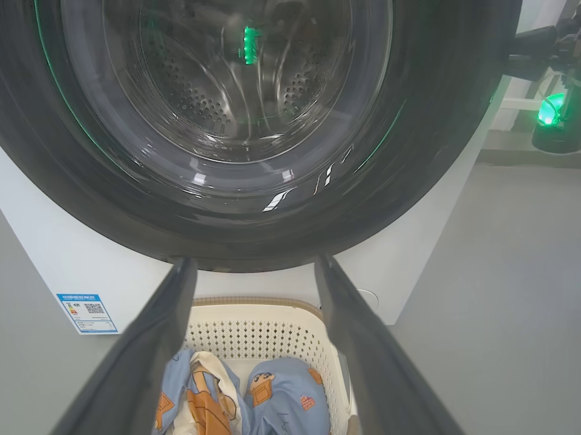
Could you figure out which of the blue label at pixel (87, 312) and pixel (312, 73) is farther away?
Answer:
the blue label at pixel (87, 312)
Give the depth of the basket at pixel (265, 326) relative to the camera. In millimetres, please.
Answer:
476 mm
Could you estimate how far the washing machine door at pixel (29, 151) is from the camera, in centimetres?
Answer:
26.6 cm
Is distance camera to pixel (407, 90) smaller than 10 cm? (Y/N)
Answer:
N
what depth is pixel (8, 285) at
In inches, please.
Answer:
23.3 in
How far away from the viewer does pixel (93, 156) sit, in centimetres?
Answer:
29.2 cm
